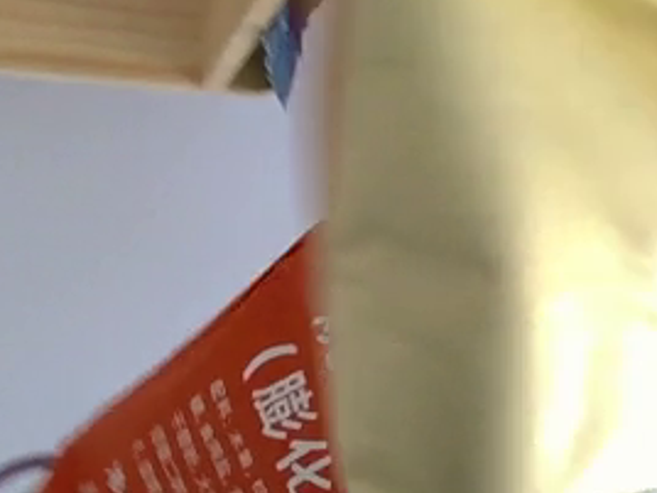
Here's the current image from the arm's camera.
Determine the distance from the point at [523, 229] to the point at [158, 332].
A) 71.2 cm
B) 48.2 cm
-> A) 71.2 cm
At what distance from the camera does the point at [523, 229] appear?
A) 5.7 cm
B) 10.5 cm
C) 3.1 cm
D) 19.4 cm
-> B) 10.5 cm
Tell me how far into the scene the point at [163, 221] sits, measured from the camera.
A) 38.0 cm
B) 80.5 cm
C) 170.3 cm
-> B) 80.5 cm
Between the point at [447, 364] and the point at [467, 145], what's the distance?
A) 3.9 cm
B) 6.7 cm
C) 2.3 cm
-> C) 2.3 cm
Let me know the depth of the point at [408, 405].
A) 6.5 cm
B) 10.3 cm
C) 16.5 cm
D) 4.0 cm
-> B) 10.3 cm
